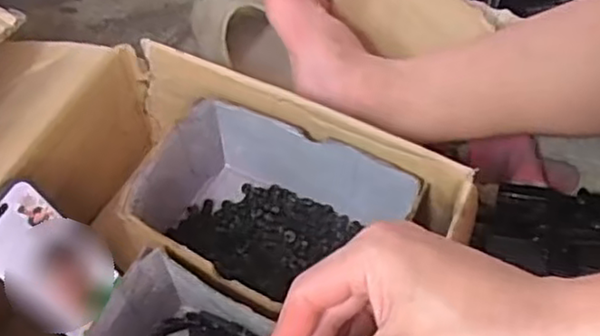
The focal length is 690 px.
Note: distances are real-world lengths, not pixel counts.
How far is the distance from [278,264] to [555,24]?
11.96 inches

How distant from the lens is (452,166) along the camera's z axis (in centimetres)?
52.6

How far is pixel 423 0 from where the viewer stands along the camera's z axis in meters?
0.66

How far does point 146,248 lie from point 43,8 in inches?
18.09

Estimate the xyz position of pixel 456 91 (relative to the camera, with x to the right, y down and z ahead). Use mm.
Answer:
(128, -63, 567)

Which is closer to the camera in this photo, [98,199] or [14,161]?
[14,161]

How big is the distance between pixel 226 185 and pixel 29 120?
19.1 centimetres

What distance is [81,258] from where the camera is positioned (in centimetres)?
55.4

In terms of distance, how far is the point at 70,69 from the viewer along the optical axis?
1.933 ft

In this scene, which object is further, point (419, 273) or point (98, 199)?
point (98, 199)

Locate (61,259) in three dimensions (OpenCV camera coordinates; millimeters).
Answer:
(-189, 73, 543)

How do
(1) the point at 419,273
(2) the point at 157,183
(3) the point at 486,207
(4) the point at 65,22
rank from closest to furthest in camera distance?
(1) the point at 419,273
(2) the point at 157,183
(3) the point at 486,207
(4) the point at 65,22

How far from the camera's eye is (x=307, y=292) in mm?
319

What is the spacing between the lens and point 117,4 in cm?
83.8

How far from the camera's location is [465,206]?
1.644 ft

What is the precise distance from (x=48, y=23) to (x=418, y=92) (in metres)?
0.49

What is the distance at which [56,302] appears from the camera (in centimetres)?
54.3

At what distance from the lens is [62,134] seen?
56.0 centimetres

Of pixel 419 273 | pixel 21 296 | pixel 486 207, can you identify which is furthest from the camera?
pixel 486 207

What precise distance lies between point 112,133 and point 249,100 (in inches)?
5.43

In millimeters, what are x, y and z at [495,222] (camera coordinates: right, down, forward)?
(179, 50, 636)

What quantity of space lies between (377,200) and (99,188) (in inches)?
10.00

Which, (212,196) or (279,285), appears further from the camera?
(212,196)
